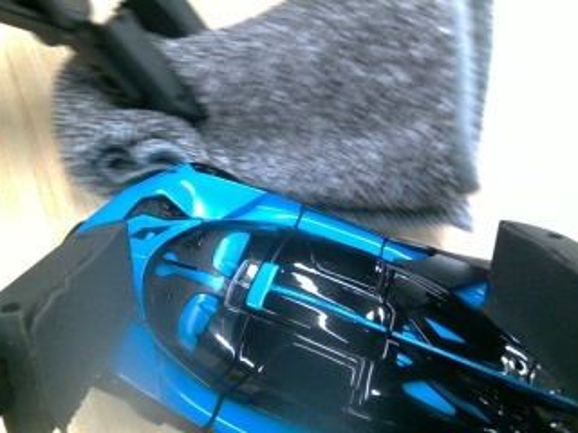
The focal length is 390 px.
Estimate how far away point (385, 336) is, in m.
0.087
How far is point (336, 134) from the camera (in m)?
0.121
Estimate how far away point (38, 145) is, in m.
0.154
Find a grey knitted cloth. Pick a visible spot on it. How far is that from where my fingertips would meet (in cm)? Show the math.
Where the fingertips would meet: at (305, 239), depth ≈ 11.2 cm
Grey knitted cloth: at (336, 85), depth ≈ 11.7 cm
Ahead = object depth - fingertip depth = 11.7 - 11.2 = 0.5 cm
Right of the fingertips ≈ 1.0 cm
Down from the fingertips ≈ -4.5 cm
Straight-line distance = √(ahead² + right² + down²) = √(0.5² + 1.0² + (-4.5)²) = 4.6 cm
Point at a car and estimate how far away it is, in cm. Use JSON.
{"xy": [309, 329], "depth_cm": 8.8}
